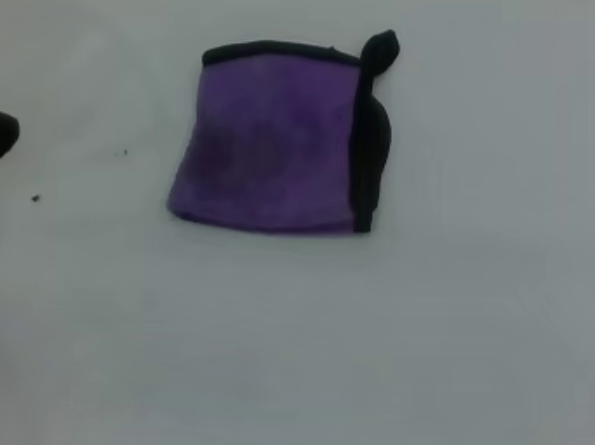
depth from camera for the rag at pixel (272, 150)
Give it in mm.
589
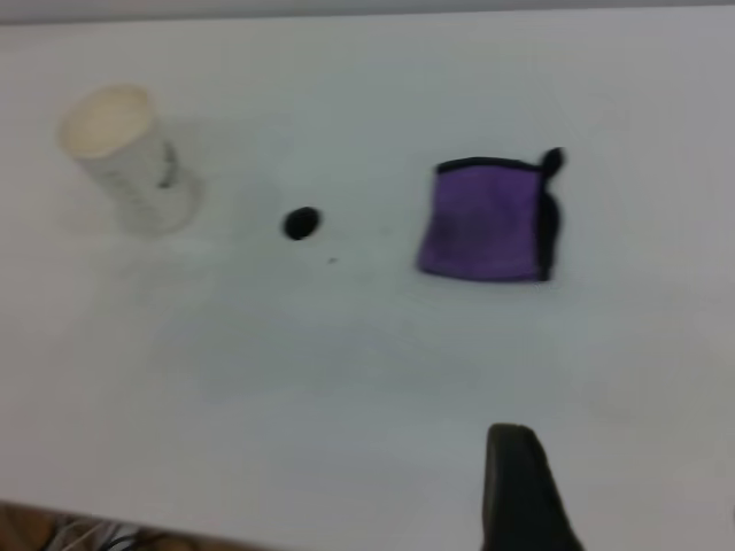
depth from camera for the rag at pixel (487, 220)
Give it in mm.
419
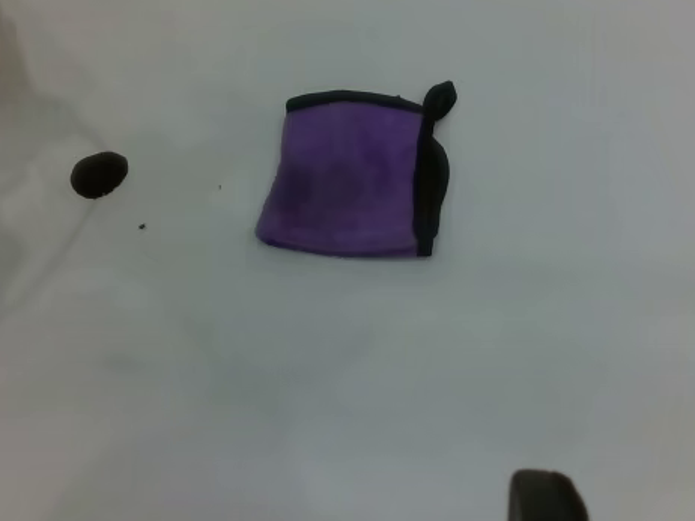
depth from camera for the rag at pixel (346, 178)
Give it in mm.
589
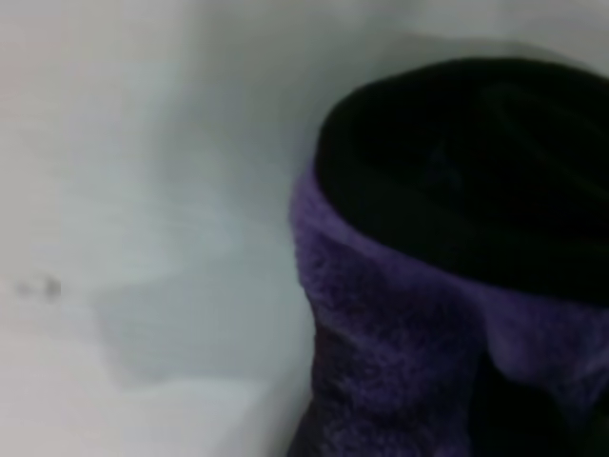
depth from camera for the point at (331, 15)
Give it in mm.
96
